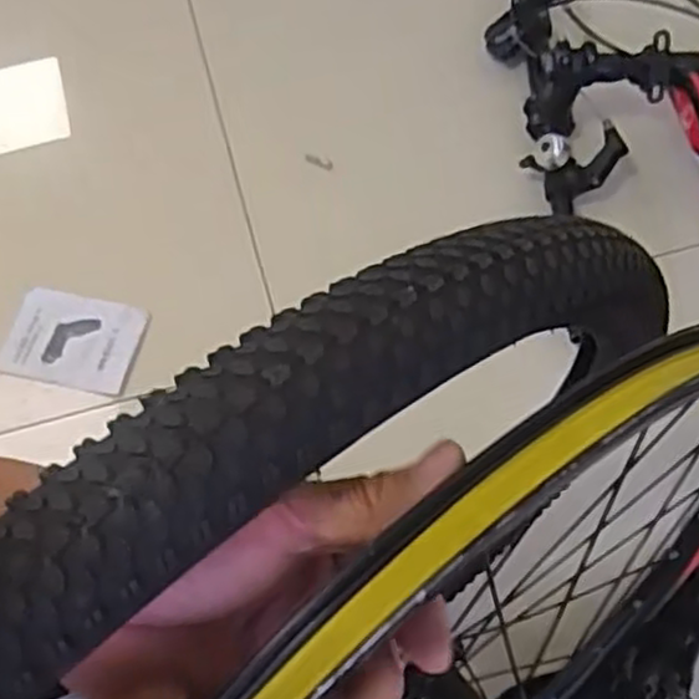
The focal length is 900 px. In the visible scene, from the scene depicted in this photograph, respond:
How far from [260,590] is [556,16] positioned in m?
0.809

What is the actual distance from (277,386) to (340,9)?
4.169 feet

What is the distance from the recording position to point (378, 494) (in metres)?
0.280

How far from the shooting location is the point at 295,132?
1504mm

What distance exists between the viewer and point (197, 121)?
1572mm

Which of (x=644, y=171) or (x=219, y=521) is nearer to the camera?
(x=219, y=521)

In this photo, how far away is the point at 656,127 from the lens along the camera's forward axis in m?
0.848

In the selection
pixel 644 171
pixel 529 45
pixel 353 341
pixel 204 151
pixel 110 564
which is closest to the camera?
pixel 110 564

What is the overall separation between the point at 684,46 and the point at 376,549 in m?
0.744

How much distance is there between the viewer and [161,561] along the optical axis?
9.36 inches

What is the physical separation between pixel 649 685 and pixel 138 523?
490 mm

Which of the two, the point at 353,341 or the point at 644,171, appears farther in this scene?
the point at 644,171

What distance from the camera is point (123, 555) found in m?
0.235

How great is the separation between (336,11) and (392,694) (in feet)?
4.275

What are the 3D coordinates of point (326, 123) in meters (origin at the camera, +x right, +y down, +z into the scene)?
(-0.039, -0.382, 1.537)

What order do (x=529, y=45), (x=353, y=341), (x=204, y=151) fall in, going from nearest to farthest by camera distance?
(x=353, y=341) → (x=529, y=45) → (x=204, y=151)

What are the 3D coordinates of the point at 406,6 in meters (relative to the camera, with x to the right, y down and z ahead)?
(0.086, -0.521, 1.384)

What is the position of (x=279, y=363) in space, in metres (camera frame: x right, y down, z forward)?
(-0.020, 0.004, 0.255)

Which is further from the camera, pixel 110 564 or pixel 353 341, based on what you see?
pixel 353 341

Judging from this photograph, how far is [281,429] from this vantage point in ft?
0.802

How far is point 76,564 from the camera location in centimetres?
23.5

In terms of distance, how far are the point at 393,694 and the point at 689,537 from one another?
360 mm

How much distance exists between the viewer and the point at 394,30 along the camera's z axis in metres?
1.403
